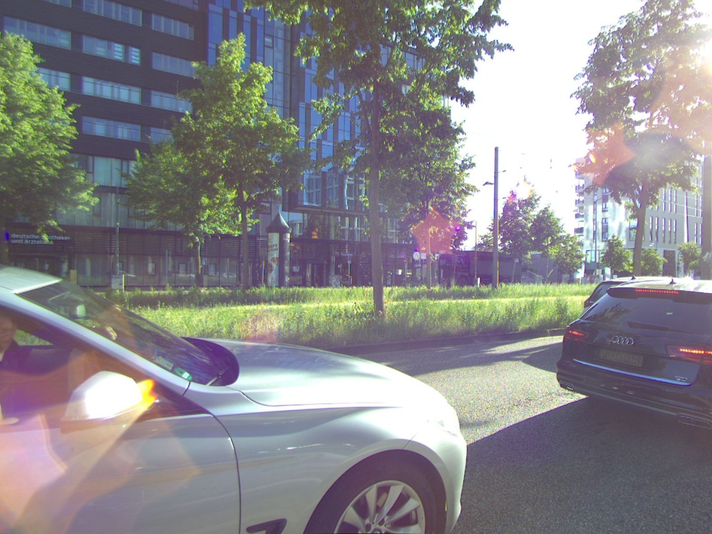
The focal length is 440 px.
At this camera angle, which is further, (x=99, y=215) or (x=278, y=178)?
(x=99, y=215)

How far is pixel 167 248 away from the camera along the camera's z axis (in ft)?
135

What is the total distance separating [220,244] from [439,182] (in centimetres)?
2720

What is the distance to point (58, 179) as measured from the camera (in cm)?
2425

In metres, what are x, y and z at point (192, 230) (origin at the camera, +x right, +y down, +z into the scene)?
(-10.29, -2.24, 28.04)

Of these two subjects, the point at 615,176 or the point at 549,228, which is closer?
the point at 615,176

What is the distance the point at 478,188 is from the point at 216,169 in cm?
1336

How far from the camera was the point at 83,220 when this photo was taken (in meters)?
38.0

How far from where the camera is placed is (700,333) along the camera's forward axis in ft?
12.1

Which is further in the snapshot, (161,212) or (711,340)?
(161,212)

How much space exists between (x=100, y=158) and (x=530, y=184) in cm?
3996

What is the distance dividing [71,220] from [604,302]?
42550 millimetres

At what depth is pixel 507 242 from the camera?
44467 mm

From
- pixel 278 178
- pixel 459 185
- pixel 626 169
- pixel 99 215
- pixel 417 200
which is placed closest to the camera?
pixel 626 169

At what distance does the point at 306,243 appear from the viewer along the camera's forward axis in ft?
184

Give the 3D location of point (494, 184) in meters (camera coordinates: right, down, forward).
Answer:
(8.48, -4.85, 26.57)

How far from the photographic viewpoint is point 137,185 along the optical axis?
94.4 feet

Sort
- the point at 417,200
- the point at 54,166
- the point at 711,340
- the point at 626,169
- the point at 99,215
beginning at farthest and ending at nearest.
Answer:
the point at 99,215
the point at 54,166
the point at 417,200
the point at 626,169
the point at 711,340

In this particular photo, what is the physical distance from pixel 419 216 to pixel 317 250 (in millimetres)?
24364

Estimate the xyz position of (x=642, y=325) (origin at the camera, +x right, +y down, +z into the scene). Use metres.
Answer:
(2.68, 0.52, 4.00)

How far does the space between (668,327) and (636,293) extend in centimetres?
60

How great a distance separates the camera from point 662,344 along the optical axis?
3.71 meters

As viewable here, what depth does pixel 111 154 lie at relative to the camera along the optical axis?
39010mm
